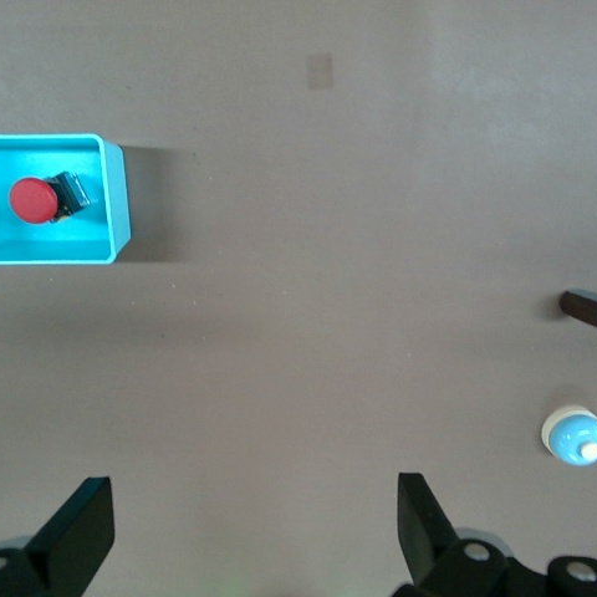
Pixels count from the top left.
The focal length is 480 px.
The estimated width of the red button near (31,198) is 39 millimeters.
